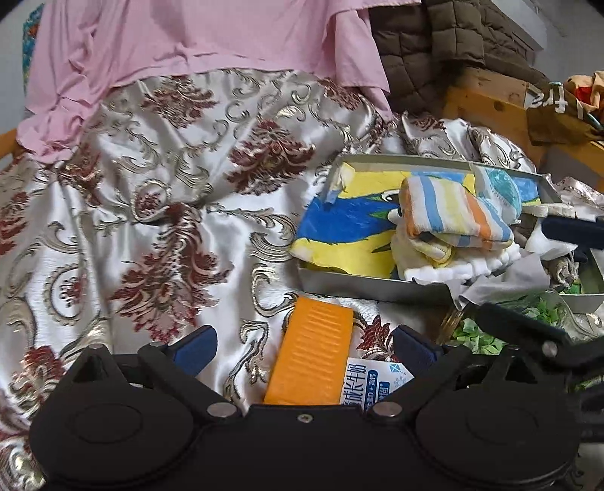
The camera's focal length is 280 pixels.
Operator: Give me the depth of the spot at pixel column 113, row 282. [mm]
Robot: 250 mm.
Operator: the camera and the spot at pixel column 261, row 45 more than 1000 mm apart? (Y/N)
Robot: N.
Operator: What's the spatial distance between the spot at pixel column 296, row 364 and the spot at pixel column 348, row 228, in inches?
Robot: 8.6 in.
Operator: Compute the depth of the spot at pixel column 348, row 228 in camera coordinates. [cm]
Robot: 34.0 cm.
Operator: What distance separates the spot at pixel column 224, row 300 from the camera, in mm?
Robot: 239 mm.
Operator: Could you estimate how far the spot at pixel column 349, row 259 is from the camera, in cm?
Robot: 29.9 cm.
